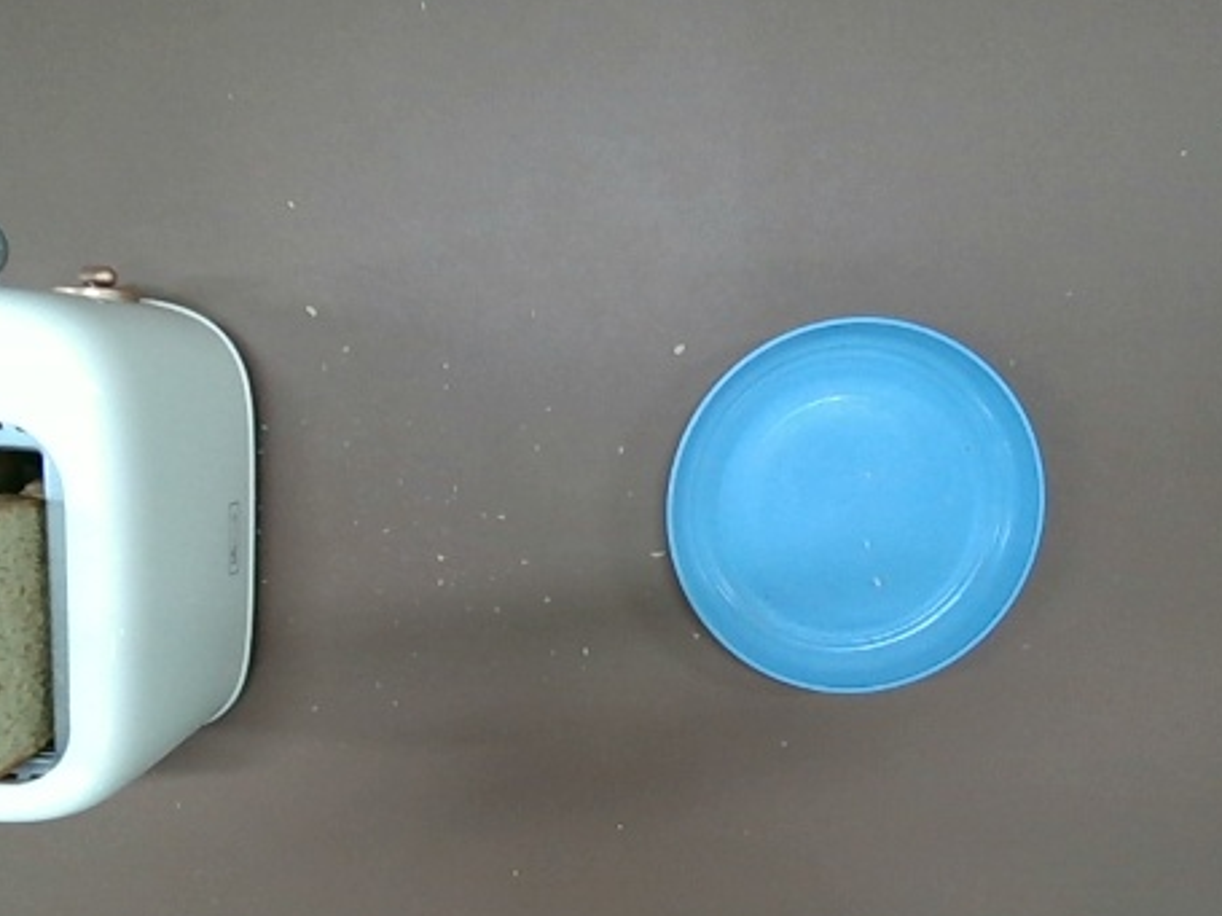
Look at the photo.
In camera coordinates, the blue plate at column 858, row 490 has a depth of 561 millimeters.
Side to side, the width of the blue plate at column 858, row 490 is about 197 millimeters.
